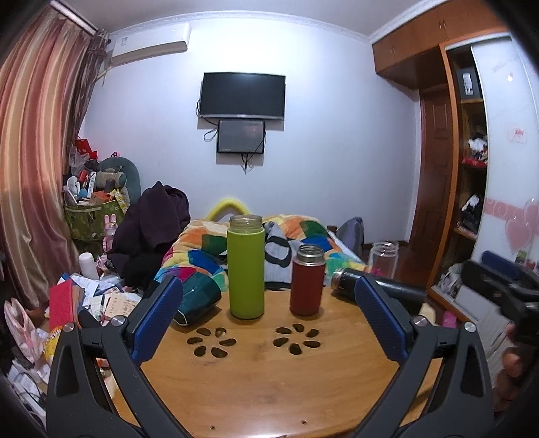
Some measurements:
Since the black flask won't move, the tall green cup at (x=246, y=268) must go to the right in the image to meet it.
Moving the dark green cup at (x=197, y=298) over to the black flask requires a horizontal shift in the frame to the right.
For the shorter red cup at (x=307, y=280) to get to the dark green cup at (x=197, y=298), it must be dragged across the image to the left.
